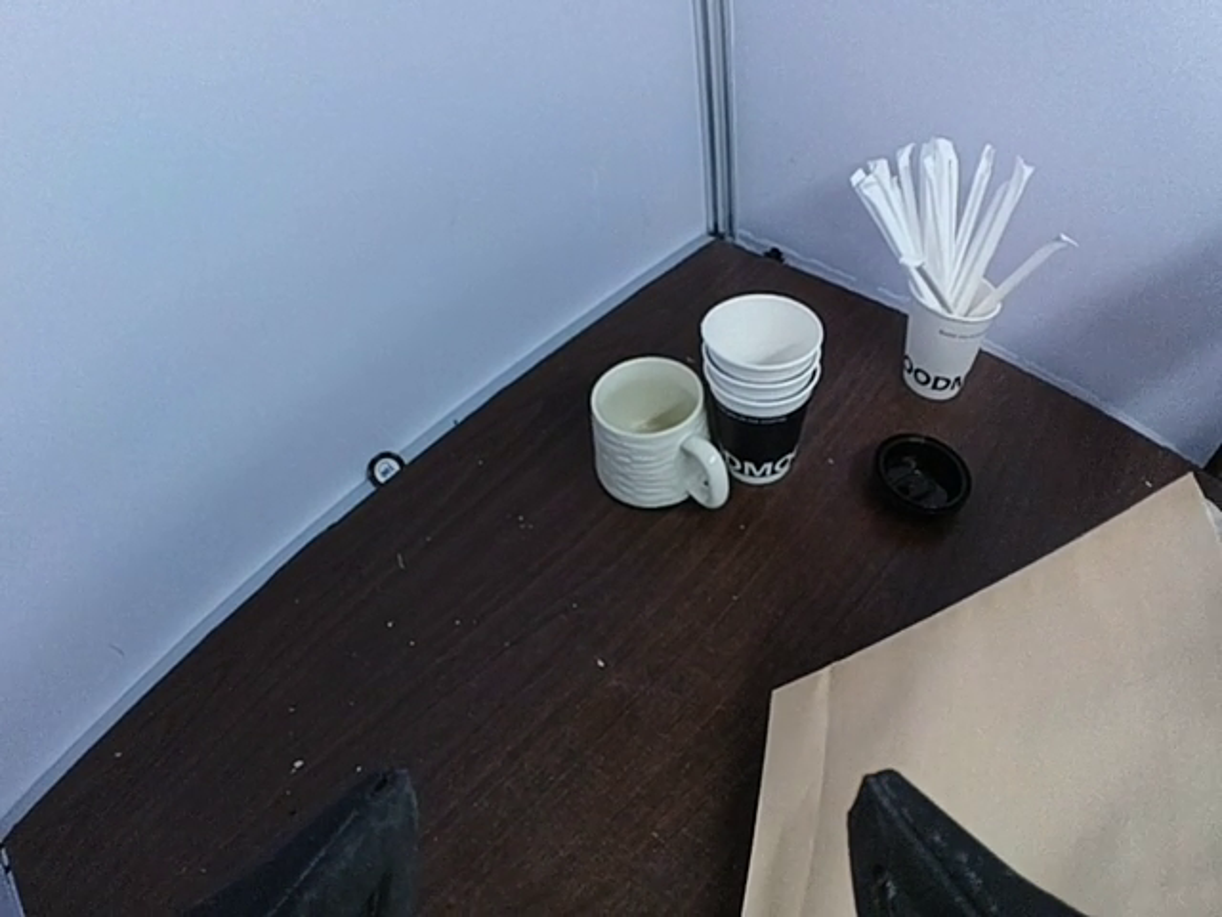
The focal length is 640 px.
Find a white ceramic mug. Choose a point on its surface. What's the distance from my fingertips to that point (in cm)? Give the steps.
Where the fingertips would meet: at (634, 810), depth ~ 9.3 cm
White ceramic mug: at (655, 457), depth ~ 49.0 cm
Forward = object depth - fingertip depth = 49.0 - 9.3 = 39.7 cm
Right of the fingertips ~ 2.0 cm
Down from the fingertips ~ -6.9 cm
Total distance = sqrt(forward**2 + right**2 + down**2) = sqrt(39.7**2 + 2.0**2 + (-6.9)**2) = 40.3 cm
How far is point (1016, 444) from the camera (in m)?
0.536
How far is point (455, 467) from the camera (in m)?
0.596
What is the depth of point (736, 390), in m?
0.454
